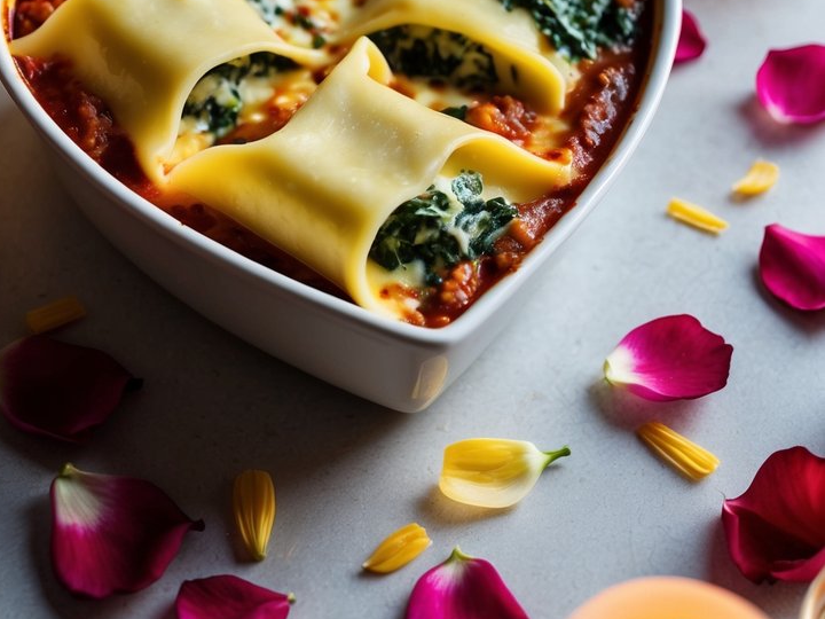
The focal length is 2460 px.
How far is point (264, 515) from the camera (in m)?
0.645
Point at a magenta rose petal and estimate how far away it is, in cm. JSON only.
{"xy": [56, 385], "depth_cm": 67.1}
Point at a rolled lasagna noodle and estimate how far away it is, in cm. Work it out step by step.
Position in the image: (354, 171)
Endpoints: (171, 190), (564, 163)
Span in the image = √((564 − 171)² + (190 − 163)²) = 394 px
Real span ≈ 10.5 cm
Distance from the camera = focal length × real span ÷ span in the image = 2460 × 10.5 ÷ 394 = 65.6 cm
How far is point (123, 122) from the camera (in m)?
0.686
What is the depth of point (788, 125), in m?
0.754
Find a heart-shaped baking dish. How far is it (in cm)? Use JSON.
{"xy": [254, 286], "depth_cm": 63.6}
